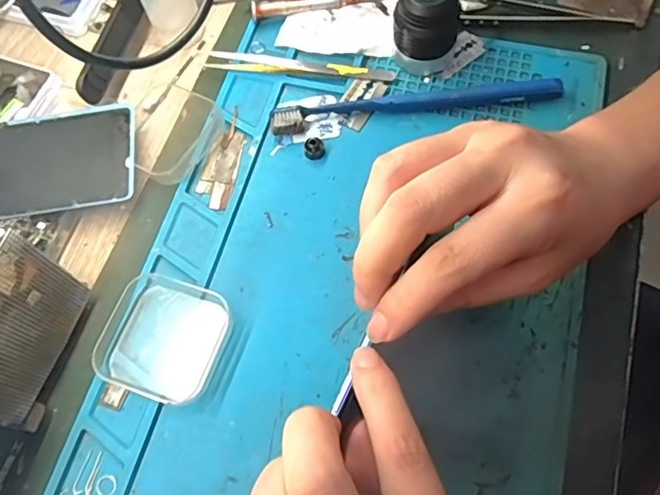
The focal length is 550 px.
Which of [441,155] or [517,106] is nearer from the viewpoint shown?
[441,155]

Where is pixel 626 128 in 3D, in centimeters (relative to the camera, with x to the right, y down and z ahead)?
(14.6, -5.8, 26.9)

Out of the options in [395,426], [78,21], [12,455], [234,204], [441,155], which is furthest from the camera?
[78,21]

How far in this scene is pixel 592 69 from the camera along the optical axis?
0.36 metres

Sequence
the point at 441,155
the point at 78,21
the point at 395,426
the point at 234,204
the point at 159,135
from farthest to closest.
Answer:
the point at 78,21
the point at 159,135
the point at 234,204
the point at 441,155
the point at 395,426

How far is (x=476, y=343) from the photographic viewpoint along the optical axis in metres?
0.30

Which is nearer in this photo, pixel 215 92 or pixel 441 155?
pixel 441 155

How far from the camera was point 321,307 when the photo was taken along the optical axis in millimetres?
312

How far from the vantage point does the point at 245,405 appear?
29.4cm

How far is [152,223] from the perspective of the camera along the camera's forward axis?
33.8cm

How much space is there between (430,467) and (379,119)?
0.767ft

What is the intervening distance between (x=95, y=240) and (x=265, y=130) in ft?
0.42

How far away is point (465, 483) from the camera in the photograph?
0.890 ft

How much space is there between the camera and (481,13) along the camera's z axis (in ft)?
1.26

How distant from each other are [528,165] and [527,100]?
17.2 cm

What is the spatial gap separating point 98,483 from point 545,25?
1.299 ft

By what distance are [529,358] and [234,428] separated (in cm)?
16.2

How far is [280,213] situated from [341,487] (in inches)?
7.77

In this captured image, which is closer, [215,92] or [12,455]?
[12,455]

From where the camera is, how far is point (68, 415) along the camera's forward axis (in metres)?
0.30

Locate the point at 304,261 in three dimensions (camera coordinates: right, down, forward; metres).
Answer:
(-0.015, 0.008, 0.324)

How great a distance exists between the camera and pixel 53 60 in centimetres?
40.1

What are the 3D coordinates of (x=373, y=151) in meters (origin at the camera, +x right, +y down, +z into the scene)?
(0.028, -0.062, 0.352)
